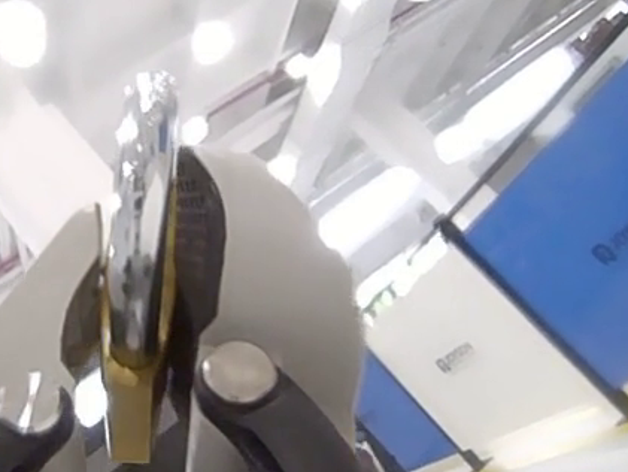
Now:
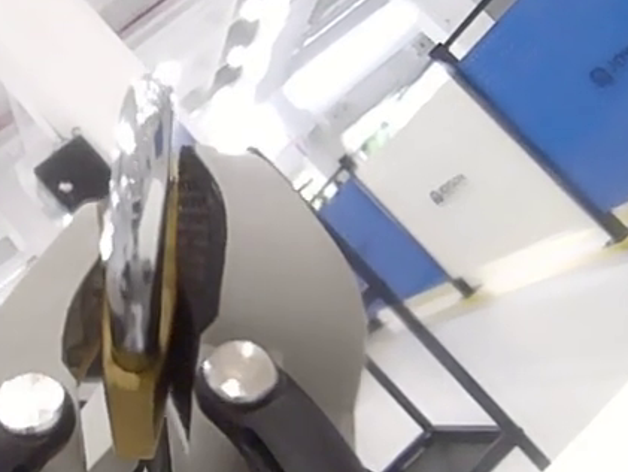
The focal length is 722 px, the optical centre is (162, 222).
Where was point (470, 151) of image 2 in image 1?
[476, 320]
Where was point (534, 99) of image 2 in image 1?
[538, 270]
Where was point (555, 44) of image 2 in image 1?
[556, 218]
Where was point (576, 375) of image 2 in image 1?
out of view
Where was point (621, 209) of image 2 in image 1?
out of view
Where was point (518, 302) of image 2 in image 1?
out of view
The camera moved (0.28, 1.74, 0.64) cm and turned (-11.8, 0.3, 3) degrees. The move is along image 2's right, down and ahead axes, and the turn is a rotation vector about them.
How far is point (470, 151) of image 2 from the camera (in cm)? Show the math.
Match in image 1: (476, 320)
Lens distortion: small
With the camera's turn undone = (476, 320) rotated by (11.8, -0.3, -3) degrees = (471, 154)
Shift in y = 154 - 151 = 3 px, too small to triangulate
Depth: about 338.4 cm
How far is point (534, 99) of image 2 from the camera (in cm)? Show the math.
Match in image 1: (538, 270)
Lens distortion: too large to triangulate
Depth: about 303.8 cm
